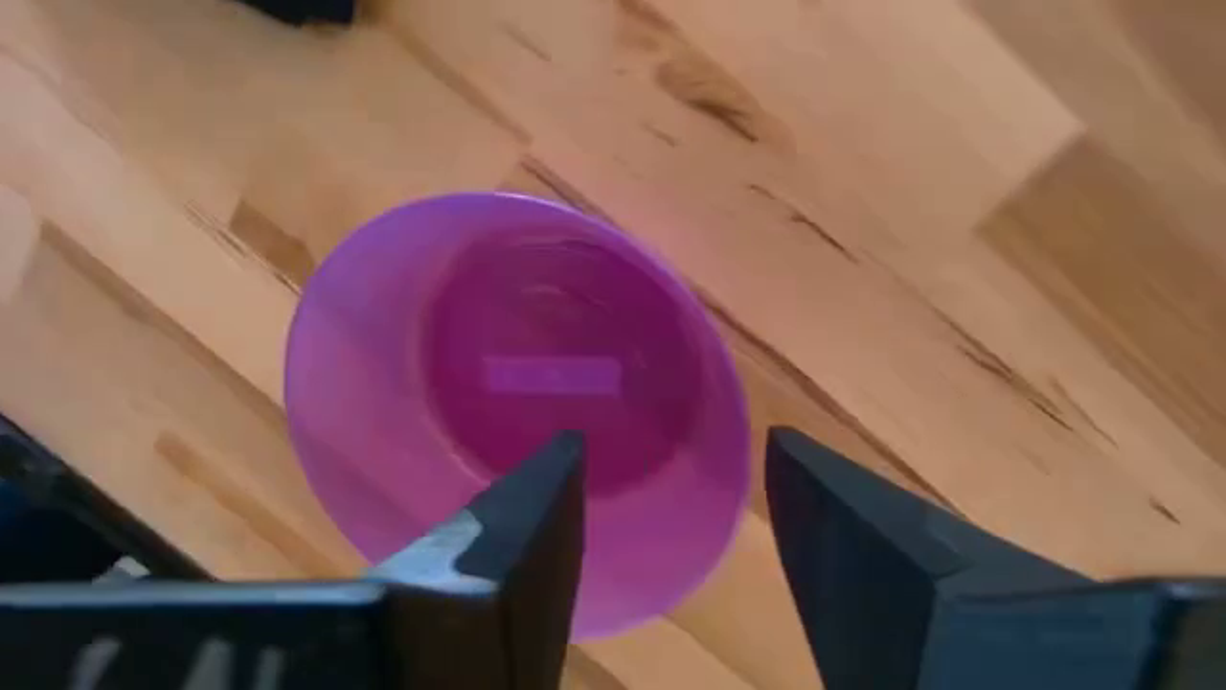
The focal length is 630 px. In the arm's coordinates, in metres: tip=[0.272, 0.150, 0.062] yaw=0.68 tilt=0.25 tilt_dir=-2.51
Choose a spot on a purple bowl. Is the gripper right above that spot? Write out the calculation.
Purple bowl: at (512, 391)
Spot straight below the gripper: (722, 334)
Offset right in the picture ≈ -0.059 m
Offset up in the picture ≈ -0.020 m
Picture right, in the arm's axes = (cos(yaw), sin(yaw)) = (cos(0.68), sin(0.68)) = (0.778, 0.629)
Picture up, in the arm's axes = (-sin(yaw), cos(yaw)) = (-0.629, 0.778)
Move = offset right × picture right + offset up × picture up = -0.059 × (0.778, 0.629) + (-0.020) × (-0.629, 0.778) = (-0.033, -0.053) m
New position = tip + move = (0.272, 0.150) + (-0.033, -0.053) = (0.239, 0.097) m
Distance to move = √((-0.033)² + (-0.053)²) = 0.062 m
Lined up (within 0.02 m)? 0.062 ≥ 0.02, so no
